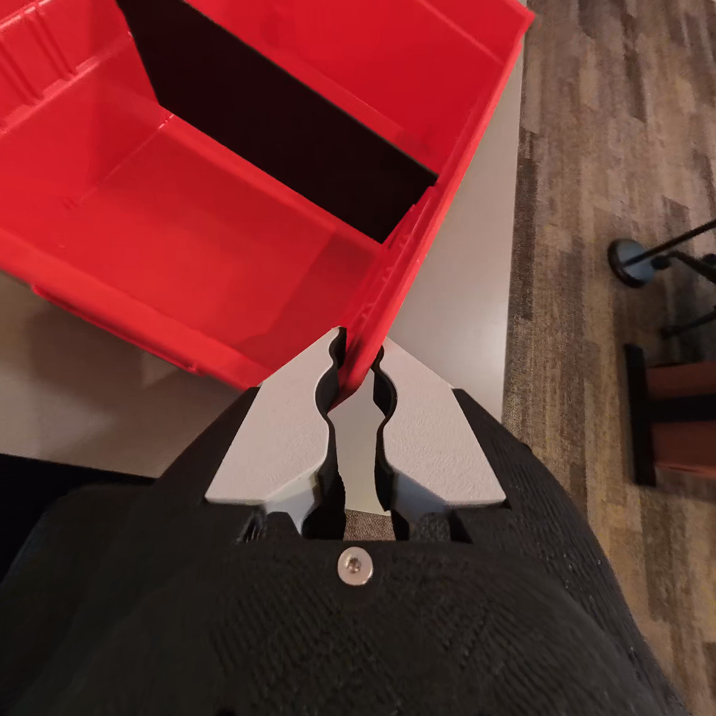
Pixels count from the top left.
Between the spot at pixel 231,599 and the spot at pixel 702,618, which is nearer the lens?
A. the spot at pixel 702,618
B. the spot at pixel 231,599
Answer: B
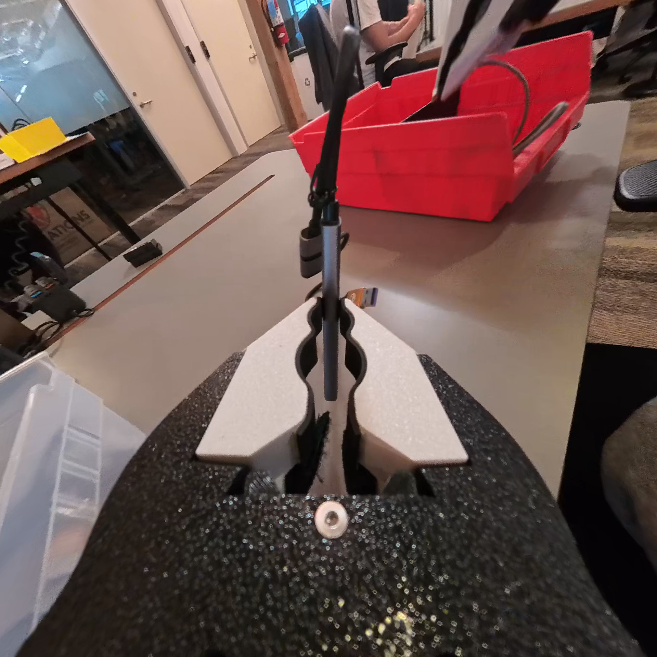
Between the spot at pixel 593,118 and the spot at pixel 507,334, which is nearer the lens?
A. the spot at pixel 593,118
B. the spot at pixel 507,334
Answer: B
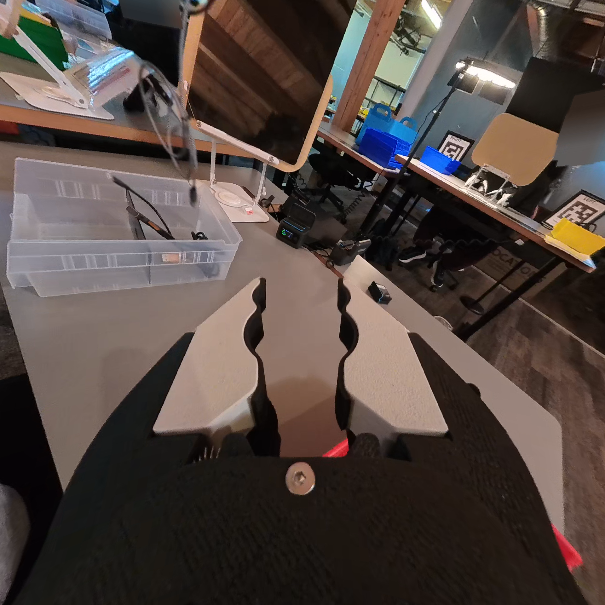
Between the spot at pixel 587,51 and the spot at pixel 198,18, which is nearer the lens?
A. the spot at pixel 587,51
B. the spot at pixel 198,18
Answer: B
